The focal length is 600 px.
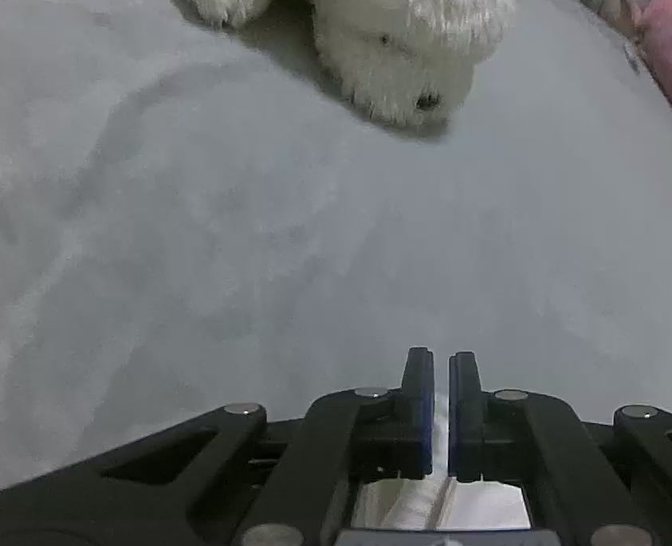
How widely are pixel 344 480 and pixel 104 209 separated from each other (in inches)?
6.67

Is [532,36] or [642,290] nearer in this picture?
[642,290]

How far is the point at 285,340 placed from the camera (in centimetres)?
22.2

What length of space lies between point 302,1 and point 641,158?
45.2cm

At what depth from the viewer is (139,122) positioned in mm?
252

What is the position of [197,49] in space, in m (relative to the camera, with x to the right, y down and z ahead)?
(-0.081, -0.122, 0.309)

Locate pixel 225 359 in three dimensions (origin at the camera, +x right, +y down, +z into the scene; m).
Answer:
(-0.039, 0.030, 0.203)

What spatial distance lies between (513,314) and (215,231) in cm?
16.1

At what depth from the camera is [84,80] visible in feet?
0.819

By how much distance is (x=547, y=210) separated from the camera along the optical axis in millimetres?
405

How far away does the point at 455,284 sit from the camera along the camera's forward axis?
0.971 feet

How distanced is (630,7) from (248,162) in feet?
6.611

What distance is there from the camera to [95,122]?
23.7cm

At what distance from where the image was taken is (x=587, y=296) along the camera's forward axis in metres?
0.356

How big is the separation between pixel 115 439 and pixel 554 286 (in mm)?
271

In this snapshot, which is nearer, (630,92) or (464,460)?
(464,460)

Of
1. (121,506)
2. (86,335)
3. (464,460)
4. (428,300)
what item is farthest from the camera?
(428,300)

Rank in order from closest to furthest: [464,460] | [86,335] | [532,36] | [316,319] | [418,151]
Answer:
[464,460]
[86,335]
[316,319]
[418,151]
[532,36]

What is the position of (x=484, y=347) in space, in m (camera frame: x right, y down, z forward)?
(0.070, 0.036, 0.275)

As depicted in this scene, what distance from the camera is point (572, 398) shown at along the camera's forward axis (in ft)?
0.925

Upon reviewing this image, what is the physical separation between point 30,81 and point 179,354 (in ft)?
0.469

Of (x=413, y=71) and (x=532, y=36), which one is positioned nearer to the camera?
(x=413, y=71)

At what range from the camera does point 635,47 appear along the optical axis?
1.203 m
